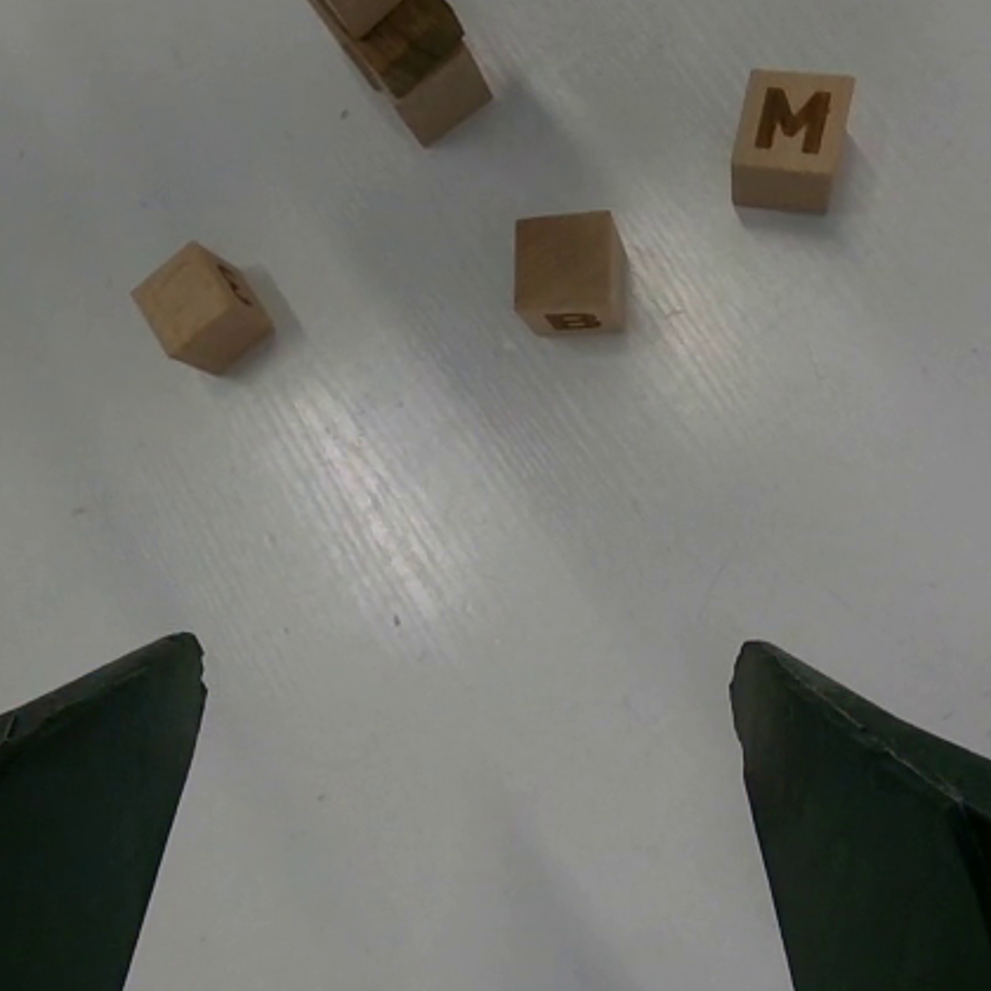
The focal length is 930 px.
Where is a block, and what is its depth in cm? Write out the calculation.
Pixel: (791, 138)
Edge pixels: (739, 132), (844, 149)
Size in the image = √((844 - 739)² + (149 - 132)²) = 106 px
True size ≈ 3.0 cm
Depth = focal length · true size / size in the image = 930 · 3.0 / 106 = 26.3 cm
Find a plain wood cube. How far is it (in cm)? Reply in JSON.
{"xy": [569, 256], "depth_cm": 28.1}
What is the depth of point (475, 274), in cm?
31.8
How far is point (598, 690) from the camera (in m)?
0.30
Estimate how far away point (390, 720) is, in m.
0.32
